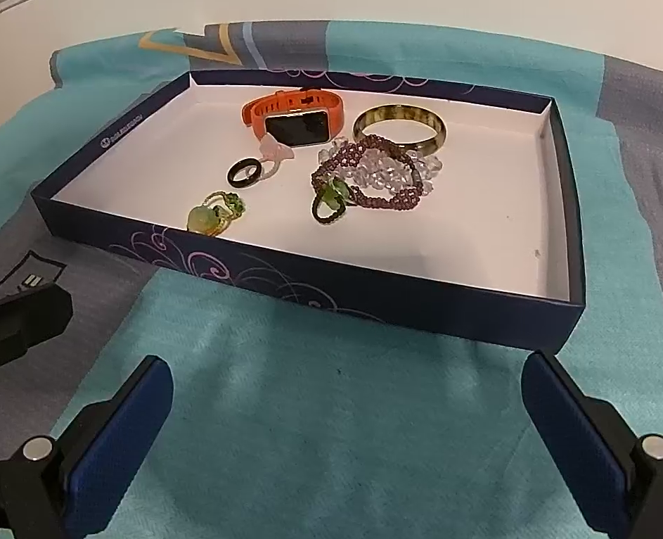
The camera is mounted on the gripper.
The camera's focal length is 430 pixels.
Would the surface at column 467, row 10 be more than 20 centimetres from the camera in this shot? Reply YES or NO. YES
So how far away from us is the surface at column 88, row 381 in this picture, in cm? 16.5 centimetres
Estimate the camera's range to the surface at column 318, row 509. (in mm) 126 millimetres
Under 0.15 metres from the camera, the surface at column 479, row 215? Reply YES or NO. NO
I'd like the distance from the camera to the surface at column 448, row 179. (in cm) 24.0 centimetres
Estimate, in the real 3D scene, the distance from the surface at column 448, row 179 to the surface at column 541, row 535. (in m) 0.192 metres
